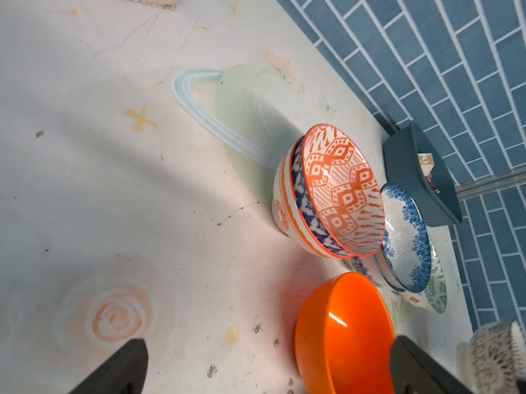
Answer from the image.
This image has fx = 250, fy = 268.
- left or right from the gripper to the plain orange bowl at x=343, y=327: right
- the outer orange-white bowl at x=288, y=217 ahead of fingertips along the approach axis: 119 millimeters
- required lateral move for the blue flowered bowl at x=406, y=241: right
- side shift to align with the orange-white patterned bowl at x=341, y=183: right 81 millimeters
- forward distance from the jaw tips along the approach axis to the plain orange bowl at x=343, y=327: 113 millimeters
- fingertip plane to the blue flowered bowl at x=406, y=241: 199 millimeters
